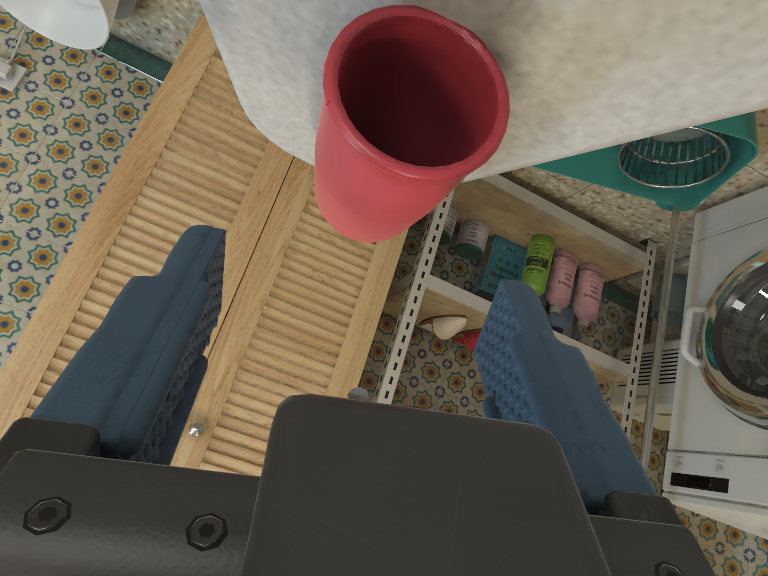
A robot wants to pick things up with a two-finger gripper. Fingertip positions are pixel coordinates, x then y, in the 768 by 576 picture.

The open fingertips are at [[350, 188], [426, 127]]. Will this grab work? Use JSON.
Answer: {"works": false, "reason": "finger_hits_object"}

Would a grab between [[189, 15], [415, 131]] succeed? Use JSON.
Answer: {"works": false, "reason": "finger_hits_object"}

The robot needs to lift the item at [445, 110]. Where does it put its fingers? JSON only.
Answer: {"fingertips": [[304, 108], [480, 183]]}

